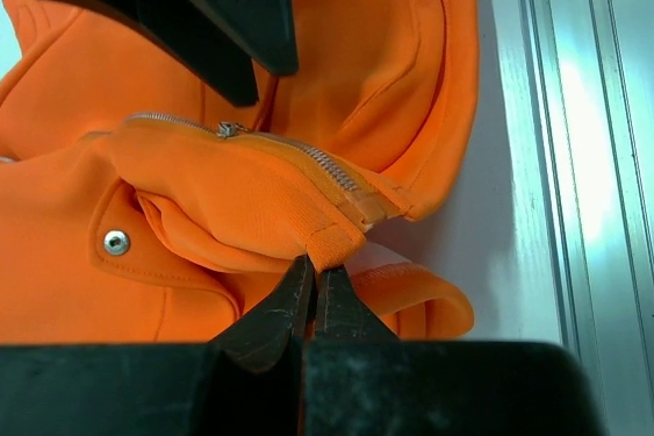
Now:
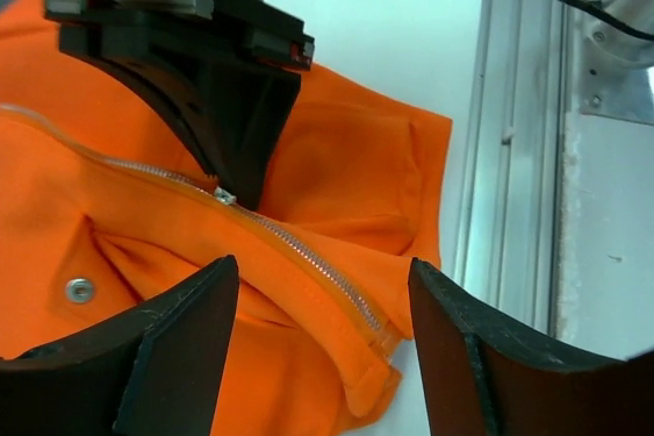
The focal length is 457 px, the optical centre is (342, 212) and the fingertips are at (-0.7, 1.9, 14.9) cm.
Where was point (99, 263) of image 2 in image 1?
[128, 213]
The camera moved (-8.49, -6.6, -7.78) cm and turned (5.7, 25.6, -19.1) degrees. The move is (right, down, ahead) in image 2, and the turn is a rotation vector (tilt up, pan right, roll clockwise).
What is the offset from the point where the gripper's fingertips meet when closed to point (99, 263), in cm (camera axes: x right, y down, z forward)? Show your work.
Same point in image 1: (128, 213)
Lens distortion: small
With the camera's turn undone = (128, 213) rotated by (-5.7, -25.6, 19.1) degrees = (-199, 125)
Parallax in x = -199 - 99 = -298 px
Pixels from centre = -199 - 342 = -541 px
Depth = (focal length * move right - pixels from centre * move ahead) / parallax = (457 * (-8.49) - (-541) * (-7.78)) / (-298) = (-3879.93 - 4208.98) / (-298) = -8088.91 / (-298) = 27.1 cm
Right of the camera: about -14.6 cm
Down from the camera: about 3.1 cm
From the fingertips = (right, down, depth) - fingertips = (-14.6, 3.1, 27.1) - (-0.7, 1.9, 14.9) = (-13.9, 1.2, 12.2) cm
Would the fingertips close on that exact spot? no
